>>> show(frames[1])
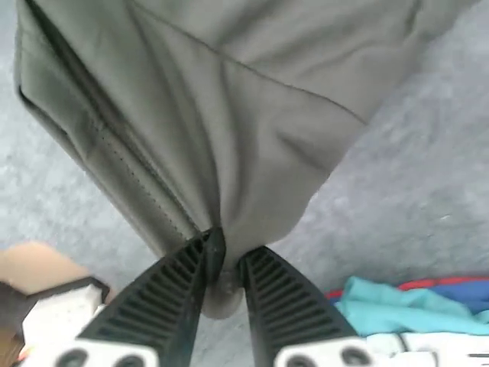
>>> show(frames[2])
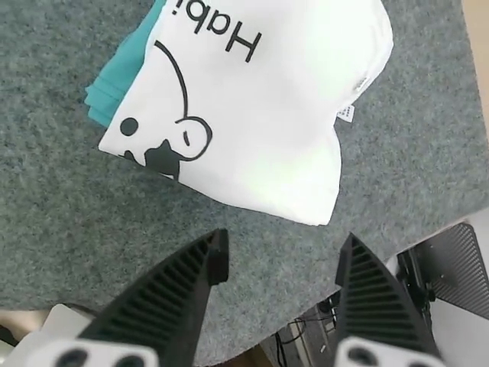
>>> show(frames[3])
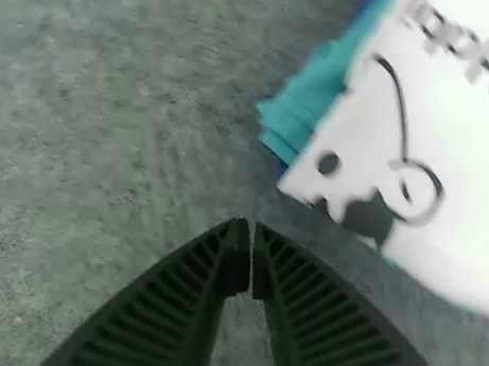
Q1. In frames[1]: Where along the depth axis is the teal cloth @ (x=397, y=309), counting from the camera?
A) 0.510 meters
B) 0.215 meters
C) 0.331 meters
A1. B

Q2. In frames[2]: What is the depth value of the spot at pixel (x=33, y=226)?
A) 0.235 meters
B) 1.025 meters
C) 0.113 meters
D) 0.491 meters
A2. A

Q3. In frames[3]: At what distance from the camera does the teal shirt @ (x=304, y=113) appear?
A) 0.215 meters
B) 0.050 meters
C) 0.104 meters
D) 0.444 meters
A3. A

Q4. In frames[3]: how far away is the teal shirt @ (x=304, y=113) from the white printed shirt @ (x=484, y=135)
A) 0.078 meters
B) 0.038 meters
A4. A

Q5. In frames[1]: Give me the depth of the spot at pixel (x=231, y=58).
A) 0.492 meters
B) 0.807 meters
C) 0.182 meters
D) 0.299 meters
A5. C

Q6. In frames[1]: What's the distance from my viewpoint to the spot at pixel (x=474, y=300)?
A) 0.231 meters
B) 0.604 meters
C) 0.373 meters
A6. A

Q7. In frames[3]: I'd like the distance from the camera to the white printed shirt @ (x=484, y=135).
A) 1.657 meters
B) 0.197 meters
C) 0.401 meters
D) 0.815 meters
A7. B

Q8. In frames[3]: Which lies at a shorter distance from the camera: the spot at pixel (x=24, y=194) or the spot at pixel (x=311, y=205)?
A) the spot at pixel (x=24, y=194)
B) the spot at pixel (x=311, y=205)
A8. B

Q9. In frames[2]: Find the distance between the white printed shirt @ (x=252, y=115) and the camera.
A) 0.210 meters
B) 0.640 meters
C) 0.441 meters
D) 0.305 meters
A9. A

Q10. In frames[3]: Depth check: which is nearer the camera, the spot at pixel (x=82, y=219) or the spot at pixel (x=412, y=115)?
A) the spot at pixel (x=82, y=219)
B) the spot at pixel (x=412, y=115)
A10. B

